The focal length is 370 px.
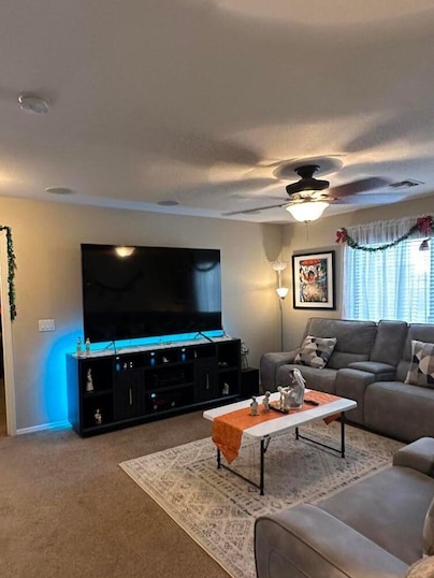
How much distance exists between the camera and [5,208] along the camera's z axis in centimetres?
354

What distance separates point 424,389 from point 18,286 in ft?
13.8

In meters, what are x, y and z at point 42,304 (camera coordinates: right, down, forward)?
(-1.92, 0.18, 3.78)

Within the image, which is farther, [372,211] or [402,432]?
[372,211]

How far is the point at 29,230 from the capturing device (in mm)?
3691

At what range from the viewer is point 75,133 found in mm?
2179

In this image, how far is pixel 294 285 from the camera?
232 inches

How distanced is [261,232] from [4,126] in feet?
13.9

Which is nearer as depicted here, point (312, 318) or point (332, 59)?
point (332, 59)

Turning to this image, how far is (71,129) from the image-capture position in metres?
2.12

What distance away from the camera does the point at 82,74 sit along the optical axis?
1.59 meters

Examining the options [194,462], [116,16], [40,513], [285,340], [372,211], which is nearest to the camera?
[116,16]

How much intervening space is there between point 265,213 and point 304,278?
4.15 ft

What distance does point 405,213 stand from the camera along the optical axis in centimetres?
474

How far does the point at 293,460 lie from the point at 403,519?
147 cm

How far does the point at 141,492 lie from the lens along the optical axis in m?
2.61

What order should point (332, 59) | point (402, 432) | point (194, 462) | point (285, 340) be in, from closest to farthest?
point (332, 59), point (194, 462), point (402, 432), point (285, 340)

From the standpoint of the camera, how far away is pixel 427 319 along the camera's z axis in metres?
4.57

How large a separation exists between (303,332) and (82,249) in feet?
11.5

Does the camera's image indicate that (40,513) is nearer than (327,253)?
Yes

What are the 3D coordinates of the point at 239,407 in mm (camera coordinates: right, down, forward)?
(168, 1044, 3220)

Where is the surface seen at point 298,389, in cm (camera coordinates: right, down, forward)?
(66, 87, 322)

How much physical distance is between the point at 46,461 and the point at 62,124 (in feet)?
8.96
